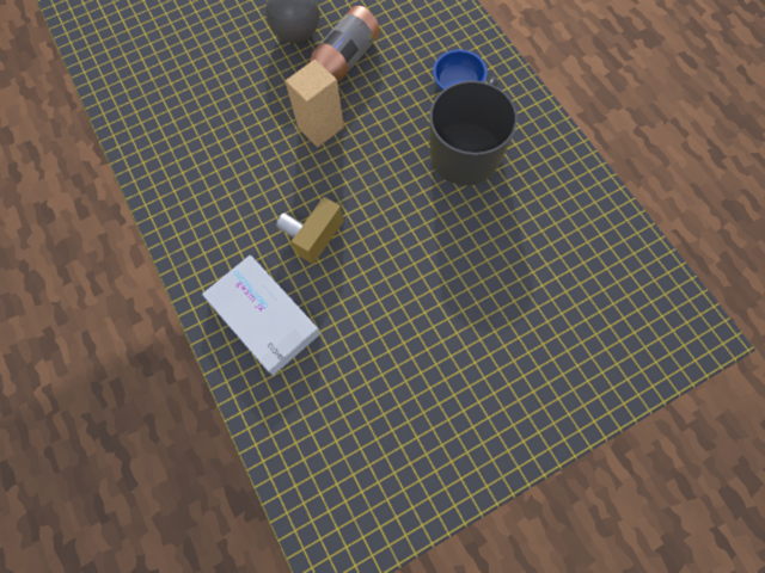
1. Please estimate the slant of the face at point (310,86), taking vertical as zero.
90 degrees
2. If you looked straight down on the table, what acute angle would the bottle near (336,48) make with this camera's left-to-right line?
56 degrees
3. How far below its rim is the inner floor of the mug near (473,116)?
6.8 cm
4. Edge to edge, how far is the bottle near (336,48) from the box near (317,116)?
0.8 cm
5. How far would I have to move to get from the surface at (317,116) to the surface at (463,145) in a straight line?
17.3 cm
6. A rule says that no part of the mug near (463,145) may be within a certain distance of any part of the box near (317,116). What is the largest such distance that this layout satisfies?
10.4 cm
